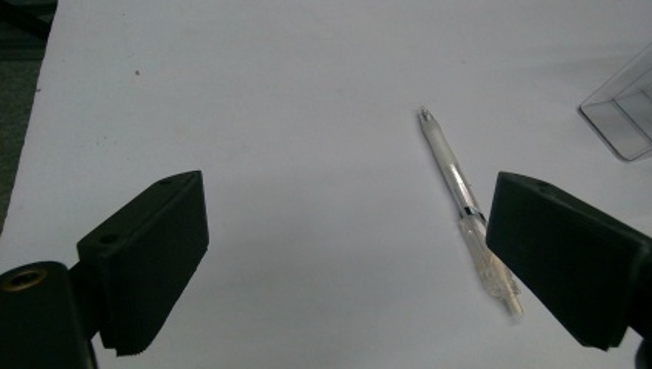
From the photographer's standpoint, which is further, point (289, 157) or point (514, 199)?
point (289, 157)

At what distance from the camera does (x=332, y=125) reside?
235 mm

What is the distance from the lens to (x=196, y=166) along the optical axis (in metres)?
0.203

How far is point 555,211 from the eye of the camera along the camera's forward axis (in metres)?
0.080

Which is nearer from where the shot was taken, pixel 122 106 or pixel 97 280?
pixel 97 280

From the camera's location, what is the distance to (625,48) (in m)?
0.340

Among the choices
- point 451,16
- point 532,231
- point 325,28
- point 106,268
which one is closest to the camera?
point 106,268

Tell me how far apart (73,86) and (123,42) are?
52 millimetres

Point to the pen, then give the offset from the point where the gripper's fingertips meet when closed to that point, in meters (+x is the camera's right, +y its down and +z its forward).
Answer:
(459, 202), offset (0.075, 0.009, 0.102)

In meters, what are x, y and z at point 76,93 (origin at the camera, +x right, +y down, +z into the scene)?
(-0.164, -0.060, 0.217)

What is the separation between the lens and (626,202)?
0.240m

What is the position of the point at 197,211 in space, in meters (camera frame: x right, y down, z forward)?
(-0.034, 0.007, 0.088)

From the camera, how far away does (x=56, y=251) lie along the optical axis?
0.168 metres

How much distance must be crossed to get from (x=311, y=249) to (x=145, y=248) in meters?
0.127

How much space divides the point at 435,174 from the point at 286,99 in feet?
0.386

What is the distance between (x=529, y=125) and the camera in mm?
265

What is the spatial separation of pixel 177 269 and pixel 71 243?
133mm

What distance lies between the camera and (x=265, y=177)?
0.207 m
